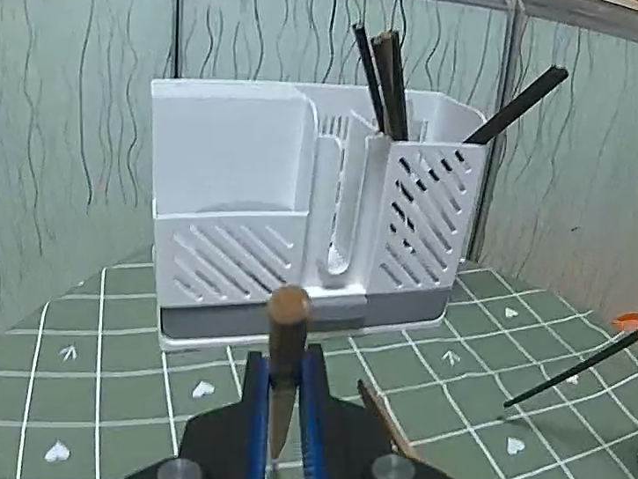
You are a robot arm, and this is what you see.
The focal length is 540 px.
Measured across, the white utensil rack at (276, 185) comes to 24.1 centimetres.
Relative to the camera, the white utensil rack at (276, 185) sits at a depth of 37.3 centimetres.
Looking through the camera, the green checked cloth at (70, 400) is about 33.8 centimetres away.
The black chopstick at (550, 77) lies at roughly 32.8 centimetres from the camera.
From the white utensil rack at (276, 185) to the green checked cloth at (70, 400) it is 20.6 centimetres.
